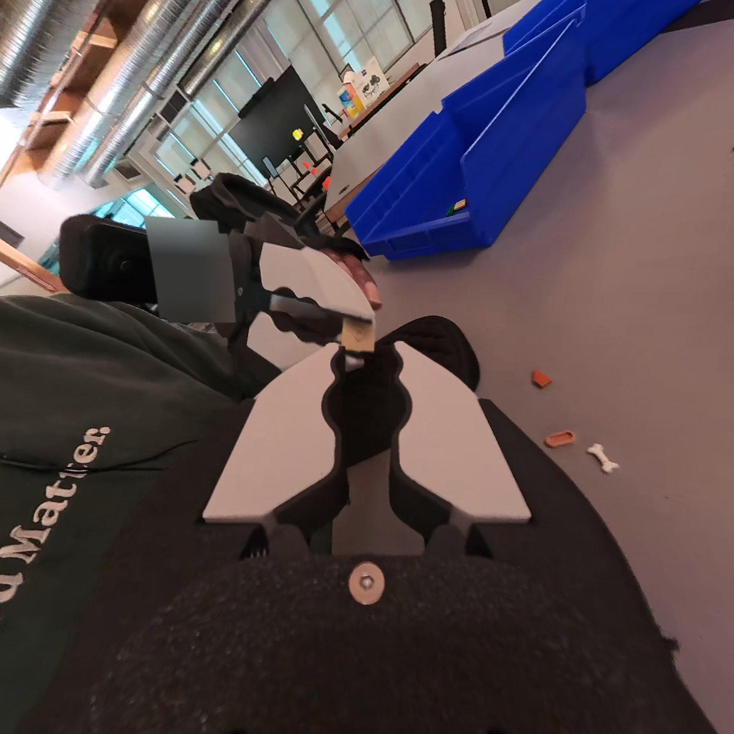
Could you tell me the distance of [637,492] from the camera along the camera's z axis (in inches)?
5.90

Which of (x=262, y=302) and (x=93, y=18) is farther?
(x=93, y=18)

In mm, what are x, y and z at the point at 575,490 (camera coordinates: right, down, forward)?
(46, 27, 68)

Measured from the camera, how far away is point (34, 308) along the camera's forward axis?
27.1cm

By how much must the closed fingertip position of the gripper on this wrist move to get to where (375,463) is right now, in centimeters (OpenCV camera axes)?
(0.7, 9.0, 11.5)

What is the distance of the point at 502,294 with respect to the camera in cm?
29.2

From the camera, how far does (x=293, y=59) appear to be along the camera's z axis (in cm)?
490.9

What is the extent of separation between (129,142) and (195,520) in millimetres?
6635

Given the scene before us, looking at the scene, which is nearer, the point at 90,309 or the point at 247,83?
the point at 90,309

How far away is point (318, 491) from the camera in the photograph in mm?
68

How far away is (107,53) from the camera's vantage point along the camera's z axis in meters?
3.730

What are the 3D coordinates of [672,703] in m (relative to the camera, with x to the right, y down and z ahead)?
(0.041, 0.045, 0.041)

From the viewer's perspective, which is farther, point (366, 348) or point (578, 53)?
point (578, 53)

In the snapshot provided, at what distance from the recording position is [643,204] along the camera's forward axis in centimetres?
25.8

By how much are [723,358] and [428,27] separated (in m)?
6.921

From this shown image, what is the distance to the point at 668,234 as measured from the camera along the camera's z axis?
226 millimetres

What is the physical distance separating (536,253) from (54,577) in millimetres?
420

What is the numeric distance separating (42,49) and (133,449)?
4.304 metres

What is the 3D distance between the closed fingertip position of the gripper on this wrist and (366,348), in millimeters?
6

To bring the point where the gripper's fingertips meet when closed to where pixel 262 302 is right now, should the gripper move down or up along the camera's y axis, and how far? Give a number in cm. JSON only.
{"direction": "up", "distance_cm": 3.5}

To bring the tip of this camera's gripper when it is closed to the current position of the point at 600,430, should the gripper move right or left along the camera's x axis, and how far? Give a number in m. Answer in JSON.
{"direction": "right", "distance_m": 0.133}

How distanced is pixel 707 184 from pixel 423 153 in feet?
1.247

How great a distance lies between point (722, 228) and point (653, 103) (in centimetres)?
24.4

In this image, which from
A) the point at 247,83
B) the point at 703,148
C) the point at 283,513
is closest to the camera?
the point at 283,513

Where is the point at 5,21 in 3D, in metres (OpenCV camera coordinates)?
(-2.757, -2.632, 2.346)

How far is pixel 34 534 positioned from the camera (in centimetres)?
17.0

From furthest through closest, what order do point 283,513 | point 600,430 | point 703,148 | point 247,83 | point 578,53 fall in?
1. point 247,83
2. point 578,53
3. point 703,148
4. point 600,430
5. point 283,513
